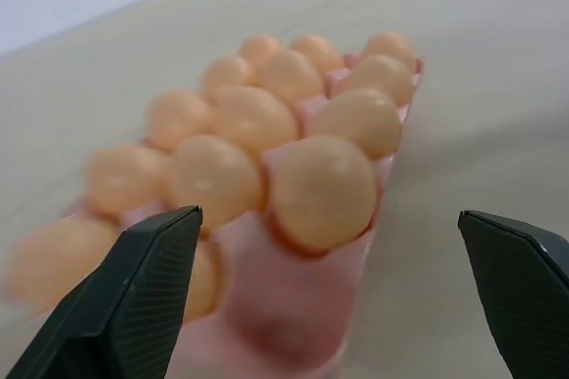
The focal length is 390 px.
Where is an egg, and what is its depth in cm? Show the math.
Position in the image: (384, 73)
Opposite edges: (352, 72), (413, 85)
Span in pixels = sqrt((413 - 352)^2 + (85 - 72)^2) = 62 px
Physical span ≈ 3.1 cm
Depth = focal length * physical span / span in pixels = 390 * 3.1 / 62 = 19.5 cm
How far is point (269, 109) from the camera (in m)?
0.167
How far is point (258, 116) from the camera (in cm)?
16.4
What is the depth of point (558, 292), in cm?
6.5
